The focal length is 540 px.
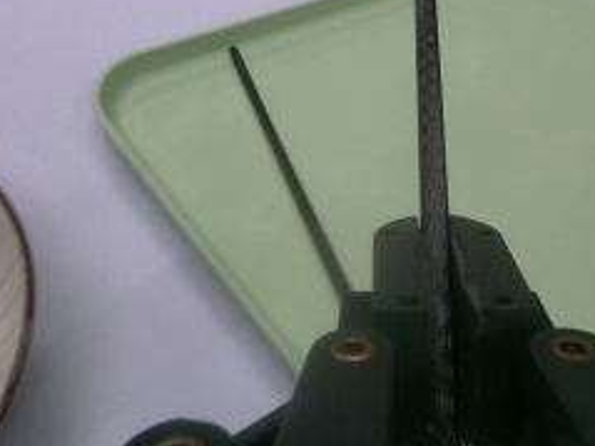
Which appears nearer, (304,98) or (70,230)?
(70,230)

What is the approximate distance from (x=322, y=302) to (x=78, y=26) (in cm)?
18.9

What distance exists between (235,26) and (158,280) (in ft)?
0.475

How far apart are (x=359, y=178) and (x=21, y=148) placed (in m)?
0.142

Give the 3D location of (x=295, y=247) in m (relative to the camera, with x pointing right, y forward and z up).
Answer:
(0.000, 0.225, -0.010)

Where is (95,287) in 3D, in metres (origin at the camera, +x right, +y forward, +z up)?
(-0.071, 0.208, -0.024)

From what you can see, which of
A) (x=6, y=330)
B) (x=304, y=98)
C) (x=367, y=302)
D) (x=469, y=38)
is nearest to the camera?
(x=367, y=302)

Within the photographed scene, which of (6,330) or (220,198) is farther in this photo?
(220,198)

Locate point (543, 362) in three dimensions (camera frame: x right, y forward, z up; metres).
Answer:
(0.031, 0.065, -0.018)

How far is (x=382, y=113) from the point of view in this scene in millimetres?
278

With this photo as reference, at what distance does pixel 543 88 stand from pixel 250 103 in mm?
178

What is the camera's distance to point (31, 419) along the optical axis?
0.181 m

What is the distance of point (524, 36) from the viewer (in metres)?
0.339

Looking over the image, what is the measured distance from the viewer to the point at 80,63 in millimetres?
273

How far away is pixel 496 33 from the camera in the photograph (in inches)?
13.20

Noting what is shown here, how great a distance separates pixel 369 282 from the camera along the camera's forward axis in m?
0.220

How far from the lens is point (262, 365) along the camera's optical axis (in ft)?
0.651

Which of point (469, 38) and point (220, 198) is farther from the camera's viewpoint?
point (469, 38)

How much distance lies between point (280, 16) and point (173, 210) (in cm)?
14.0

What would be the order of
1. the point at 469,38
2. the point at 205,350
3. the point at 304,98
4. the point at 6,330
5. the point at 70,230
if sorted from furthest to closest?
1. the point at 469,38
2. the point at 304,98
3. the point at 70,230
4. the point at 205,350
5. the point at 6,330

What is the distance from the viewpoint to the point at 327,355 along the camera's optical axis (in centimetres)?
7.0

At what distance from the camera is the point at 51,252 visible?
214 millimetres

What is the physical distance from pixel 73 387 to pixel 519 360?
0.520 feet
